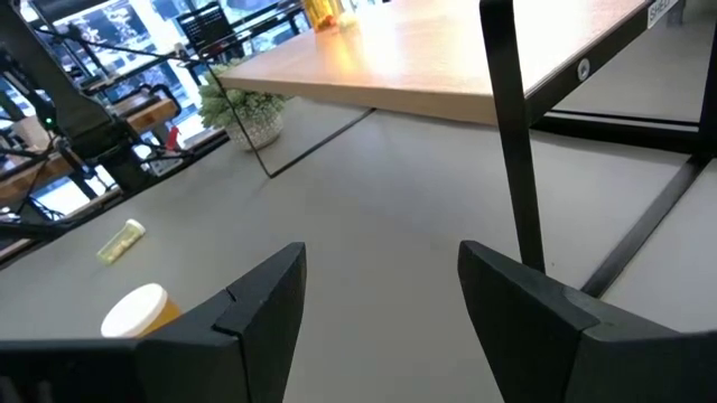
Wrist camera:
In camera coordinates, the spot at <89, 165> has a depth of 0.593 metres.
In camera coordinates, the spot at <78, 275> has a depth of 0.487 metres.
In camera coordinates, the spot at <422, 102> has a depth of 0.157 metres.
In camera coordinates, the spot at <401, 188> has a depth of 0.374 metres.
In camera coordinates, the spot at <40, 243> has a depth of 0.634 metres.
